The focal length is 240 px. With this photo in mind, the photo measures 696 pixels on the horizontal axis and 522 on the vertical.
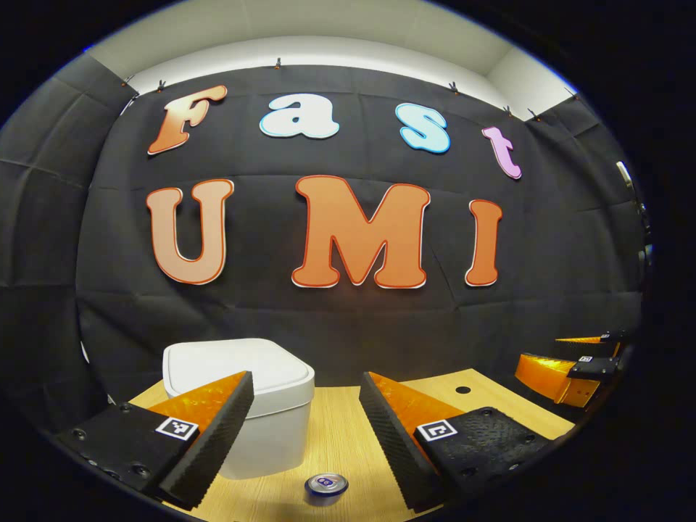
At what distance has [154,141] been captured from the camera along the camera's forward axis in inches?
19.37

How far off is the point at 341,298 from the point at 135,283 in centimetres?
65.2

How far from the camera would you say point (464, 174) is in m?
0.661

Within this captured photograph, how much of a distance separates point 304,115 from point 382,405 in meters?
0.784

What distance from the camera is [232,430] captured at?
0.077 metres

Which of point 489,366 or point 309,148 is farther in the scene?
point 489,366

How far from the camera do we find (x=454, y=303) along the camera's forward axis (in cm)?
70.3

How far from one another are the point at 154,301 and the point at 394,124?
1005 mm

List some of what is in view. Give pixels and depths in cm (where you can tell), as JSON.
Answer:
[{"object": "white garbage bin", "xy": [274, 431], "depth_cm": 24.3}, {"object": "pop can", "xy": [327, 486]}, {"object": "wooden desktop", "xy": [341, 442]}]

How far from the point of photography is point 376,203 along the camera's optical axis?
23.97 inches

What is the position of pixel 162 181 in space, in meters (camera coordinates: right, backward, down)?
(-0.553, -0.508, -0.291)

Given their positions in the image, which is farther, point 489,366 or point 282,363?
point 489,366

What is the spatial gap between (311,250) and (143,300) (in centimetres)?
57.3

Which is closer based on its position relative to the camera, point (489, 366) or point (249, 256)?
point (249, 256)

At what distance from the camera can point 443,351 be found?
734 mm

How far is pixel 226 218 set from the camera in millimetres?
548

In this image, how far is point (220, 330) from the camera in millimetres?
605

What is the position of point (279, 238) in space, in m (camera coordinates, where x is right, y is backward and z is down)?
(-0.175, -0.577, -0.066)
